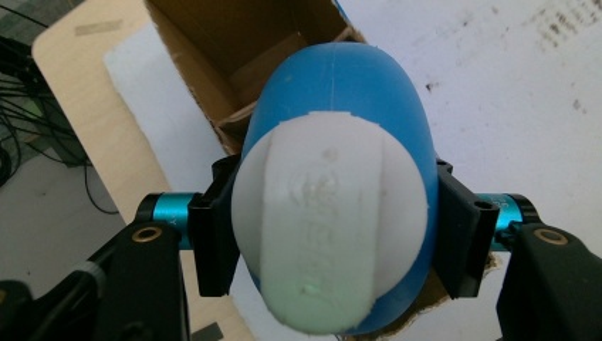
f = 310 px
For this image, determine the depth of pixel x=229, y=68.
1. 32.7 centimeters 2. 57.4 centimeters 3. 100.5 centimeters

1

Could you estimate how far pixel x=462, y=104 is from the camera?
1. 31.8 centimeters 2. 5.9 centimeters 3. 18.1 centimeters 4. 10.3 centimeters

1

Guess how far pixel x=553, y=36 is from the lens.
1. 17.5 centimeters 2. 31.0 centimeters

2

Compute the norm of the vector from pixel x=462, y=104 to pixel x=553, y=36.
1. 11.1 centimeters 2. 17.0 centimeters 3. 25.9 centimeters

1

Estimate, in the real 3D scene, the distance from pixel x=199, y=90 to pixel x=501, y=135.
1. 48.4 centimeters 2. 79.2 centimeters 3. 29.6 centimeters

3

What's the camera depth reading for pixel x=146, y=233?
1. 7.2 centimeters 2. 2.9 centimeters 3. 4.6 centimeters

1

